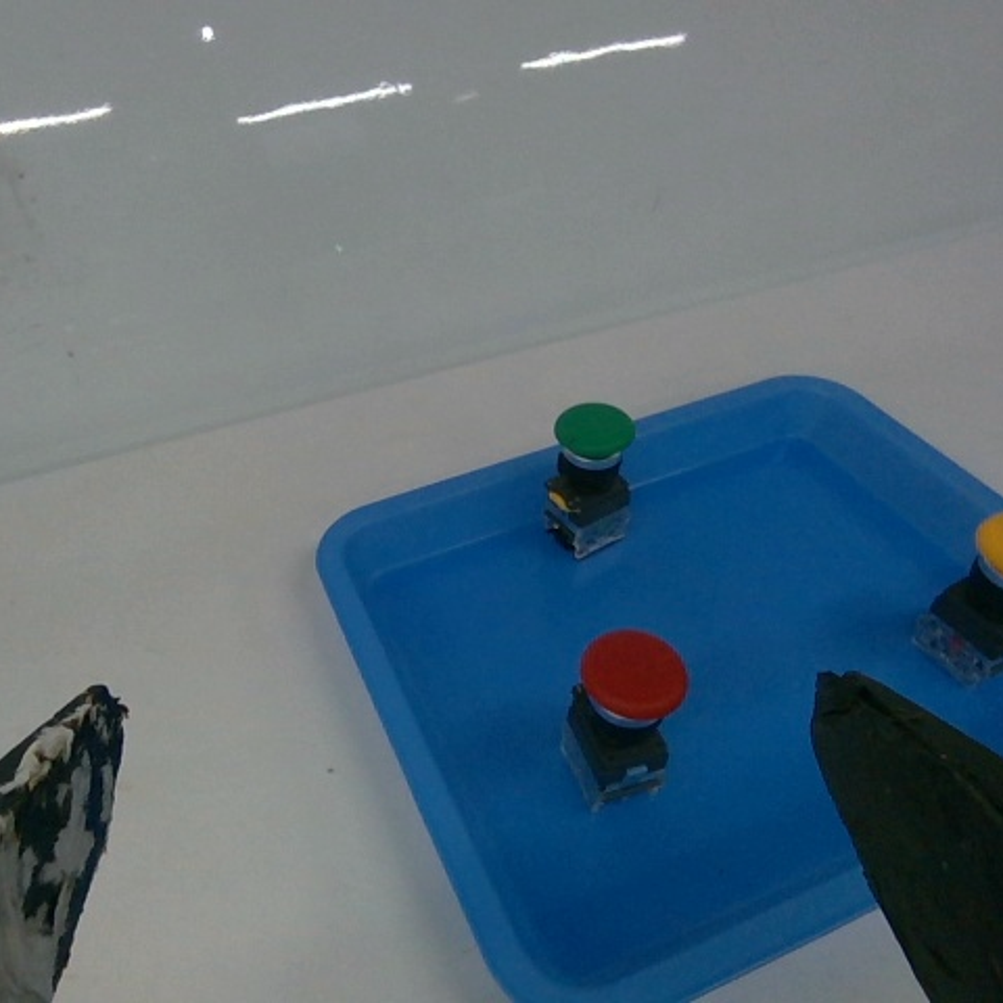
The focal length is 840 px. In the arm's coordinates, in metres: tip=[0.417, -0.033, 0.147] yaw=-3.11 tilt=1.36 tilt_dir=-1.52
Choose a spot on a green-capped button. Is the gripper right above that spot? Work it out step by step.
Green-capped button: at (592, 429)
Going straight down, the gripper lands: below the picture
Error right in the picture ≈ 0.072 m
Error up in the picture ≈ 0.263 m
Picture right, in the arm's axes = (cos(yaw), sin(yaw)) = (cos(-3.11), sin(-3.11)) = (-1.000, -0.032)
Picture up, in the arm's axes = (-sin(yaw), cos(yaw)) = (0.032, -1.000)
Move = error right × picture right + error up × picture up = 0.072 × (-1.000, -0.032) + 0.263 × (0.032, -1.000) = (-0.064, -0.265) m
Target = tip + move = (0.417, -0.033) + (-0.064, -0.265) = (0.353, -0.298) m
Distance to move = √((-0.064)² + (-0.265)²) = 0.273 m
Lined up (within 0.02 m)? 0.273 ≥ 0.02, so no
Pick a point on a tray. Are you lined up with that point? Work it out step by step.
Tray: at (801, 527)
Going straight down, the gripper lands: below the picture
Error right in the picture ≈ 0.188 m
Error up in the picture ≈ 0.264 m
Picture right, in the arm's axes = (cos(yaw), sin(yaw)) = (cos(-3.11), sin(-3.11)) = (-1.000, -0.032)
Picture up, in the arm's axes = (-sin(yaw), cos(yaw)) = (0.032, -1.000)
Move = error right × picture right + error up × picture up = 0.188 × (-1.000, -0.032) + 0.264 × (0.032, -1.000) = (-0.180, -0.270) m
Target = tip + move = (0.417, -0.033) + (-0.180, -0.270) = (0.237, -0.303) m
Distance to move = √((-0.180)² + (-0.270)²) = 0.324 m
Lined up (within 0.02 m)? 0.324 ≥ 0.02, so no
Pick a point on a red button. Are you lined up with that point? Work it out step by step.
Red button: at (634, 673)
Going straight down, the gripper lands: below the picture
Error right in the picture ≈ 0.062 m
Error up in the picture ≈ 0.123 m
Picture right, in the arm's axes = (cos(yaw), sin(yaw)) = (cos(-3.11), sin(-3.11)) = (-1.000, -0.032)
Picture up, in the arm's axes = (-sin(yaw), cos(yaw)) = (0.032, -1.000)
Move = error right × picture right + error up × picture up = 0.062 × (-1.000, -0.032) + 0.123 × (0.032, -1.000) = (-0.058, -0.125) m
Target = tip + move = (0.417, -0.033) + (-0.058, -0.125) = (0.359, -0.158) m
Distance to move = √((-0.058)² + (-0.125)²) = 0.138 m
Lined up (within 0.02 m)? 0.138 ≥ 0.02, so no
